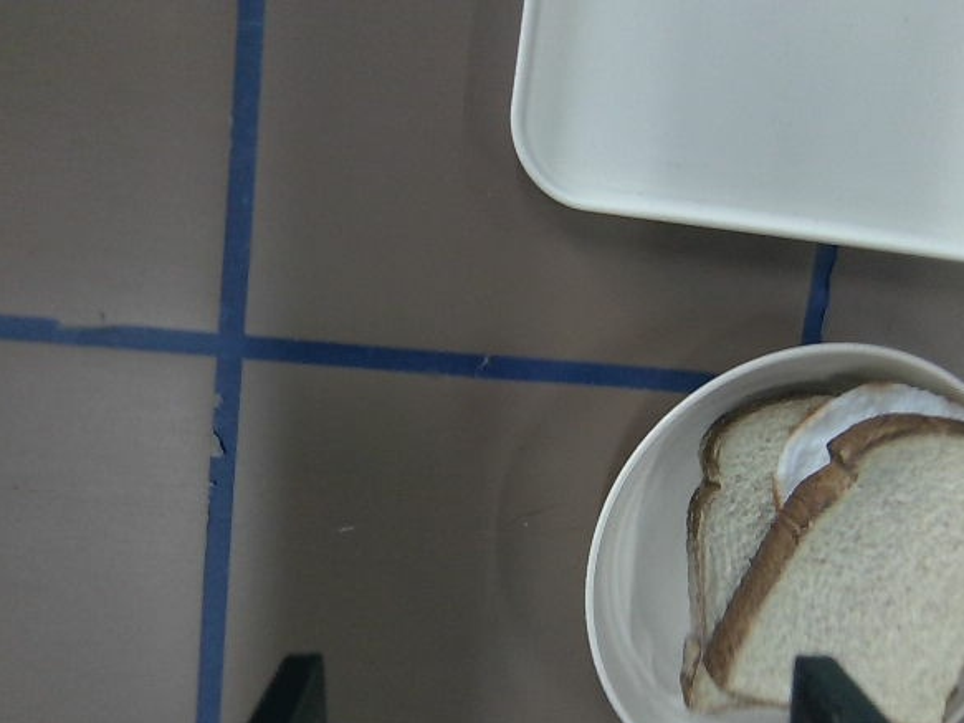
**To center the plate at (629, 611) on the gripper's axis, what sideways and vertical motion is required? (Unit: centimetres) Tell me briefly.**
You'd move 4.5cm to the right and 5.3cm down.

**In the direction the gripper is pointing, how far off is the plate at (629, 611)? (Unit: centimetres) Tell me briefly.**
Estimated 16.6cm.

